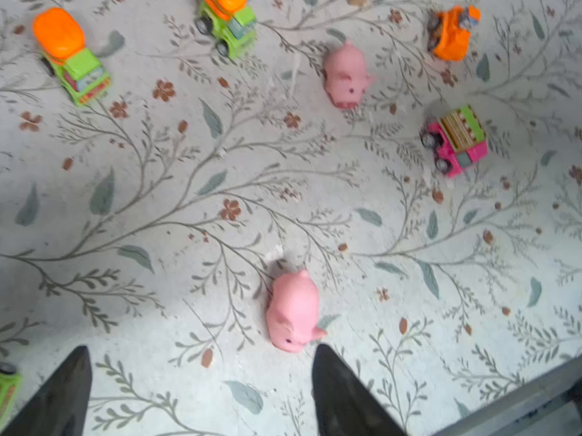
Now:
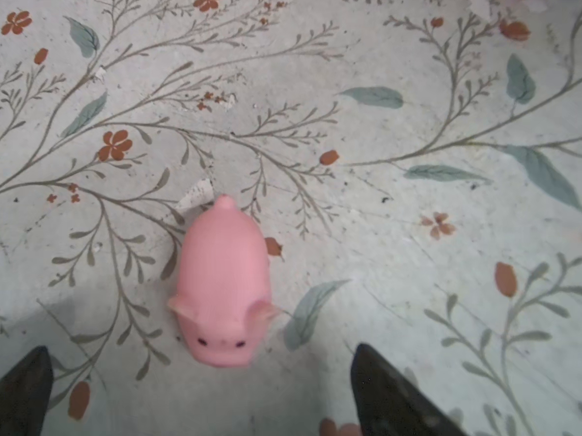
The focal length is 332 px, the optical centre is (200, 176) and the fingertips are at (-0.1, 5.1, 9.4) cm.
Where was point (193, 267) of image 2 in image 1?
[289, 303]
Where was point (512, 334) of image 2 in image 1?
[399, 350]
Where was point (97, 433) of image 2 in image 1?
[216, 374]
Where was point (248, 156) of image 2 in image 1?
[303, 236]
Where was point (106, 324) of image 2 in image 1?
[222, 319]
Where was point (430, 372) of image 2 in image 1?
[365, 362]
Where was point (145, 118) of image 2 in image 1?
[249, 195]
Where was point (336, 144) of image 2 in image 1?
[347, 240]
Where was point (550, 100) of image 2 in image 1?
[441, 240]
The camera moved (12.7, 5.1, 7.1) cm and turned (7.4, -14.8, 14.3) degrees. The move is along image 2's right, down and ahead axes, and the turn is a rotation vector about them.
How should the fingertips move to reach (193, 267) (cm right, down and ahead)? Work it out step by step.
Match in image 1: (289, 303)
Lens distortion: small
Without the rotation = (289, 303) rotated by (-7.4, 14.8, -14.3) degrees = (441, 332)
Shift in x = 441 - 193 = 248 px
Pixels from centre = 441 - 200 = 241 px
Depth = (focal length · move right - pixels from centre · move ahead) / shift = (332 · 12.7 - 241 · 7.1) / 248 = (4216.4 - 1711.1) / 248 = 2505.3 / 248 = 10.1 cm
Right of the camera ≈ -0.2 cm
Down from the camera ≈ 2.6 cm
From the fingertips = (right, down, depth) - fingertips = (-0.2, 2.6, 10.1) - (-0.1, 5.1, 9.4) = (-0.1, -2.5, 0.7) cm
Between the fingers? no
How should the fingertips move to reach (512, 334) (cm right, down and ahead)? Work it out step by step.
Match in image 1: (399, 350)
Lens distortion: small, but non-square pixels can throw off triangulation
Depth ≈ 11.0 cm
Right of the camera ≈ 10.4 cm
Down from the camera ≈ 4.9 cm
From the fingertips = (right, down, depth) - fingertips = (10.4, 4.9, 11.0) - (-0.1, 5.1, 9.4) = (10.5, -0.2, 1.6) cm
Between the fingers? no
